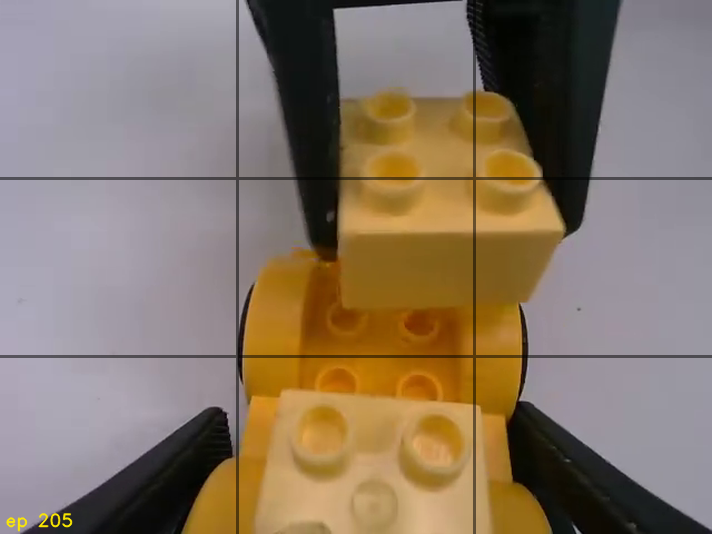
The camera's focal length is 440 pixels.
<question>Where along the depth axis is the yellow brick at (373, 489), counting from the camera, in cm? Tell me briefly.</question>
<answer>5.9cm, roughly.</answer>
